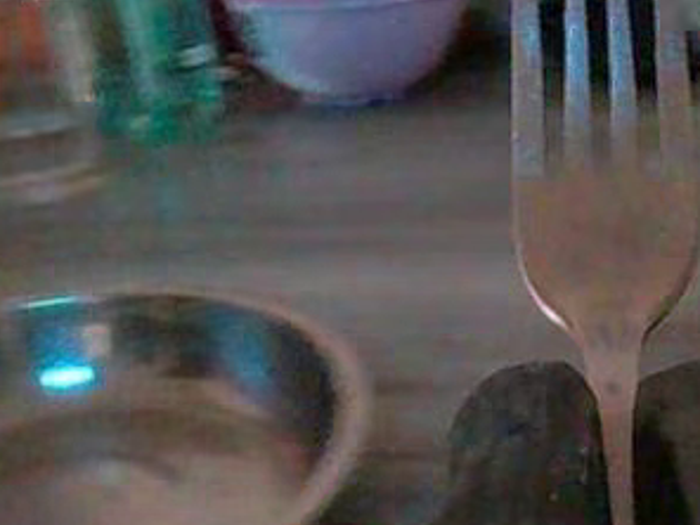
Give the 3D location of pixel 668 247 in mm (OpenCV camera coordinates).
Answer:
(37, -2, 108)

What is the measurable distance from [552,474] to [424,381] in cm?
19.1

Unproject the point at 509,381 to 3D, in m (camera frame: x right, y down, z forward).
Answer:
(0.015, 0.011, 0.090)

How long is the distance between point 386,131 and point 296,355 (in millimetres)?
294

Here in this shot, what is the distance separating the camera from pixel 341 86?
1.822ft

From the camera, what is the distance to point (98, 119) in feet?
1.642

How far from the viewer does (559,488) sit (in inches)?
2.71

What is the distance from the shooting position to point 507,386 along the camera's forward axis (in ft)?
0.291

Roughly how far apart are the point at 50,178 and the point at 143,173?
0.040 meters

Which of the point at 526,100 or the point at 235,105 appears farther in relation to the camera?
the point at 235,105

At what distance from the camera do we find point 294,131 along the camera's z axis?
0.524m

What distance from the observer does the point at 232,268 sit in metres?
0.362

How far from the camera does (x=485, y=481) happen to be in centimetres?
7.2

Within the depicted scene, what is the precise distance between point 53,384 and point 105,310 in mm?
23

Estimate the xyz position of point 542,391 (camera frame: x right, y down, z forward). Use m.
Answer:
(0.017, 0.012, 0.085)

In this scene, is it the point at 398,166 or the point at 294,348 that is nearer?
the point at 294,348

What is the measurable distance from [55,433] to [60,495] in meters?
0.022

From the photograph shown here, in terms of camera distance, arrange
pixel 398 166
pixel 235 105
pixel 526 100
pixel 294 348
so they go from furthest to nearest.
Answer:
pixel 235 105 > pixel 398 166 > pixel 294 348 > pixel 526 100

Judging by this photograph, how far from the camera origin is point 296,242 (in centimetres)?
37.8

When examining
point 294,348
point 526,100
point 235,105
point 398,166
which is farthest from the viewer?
point 235,105

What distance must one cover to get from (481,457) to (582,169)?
0.054 m

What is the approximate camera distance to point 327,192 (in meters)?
0.428
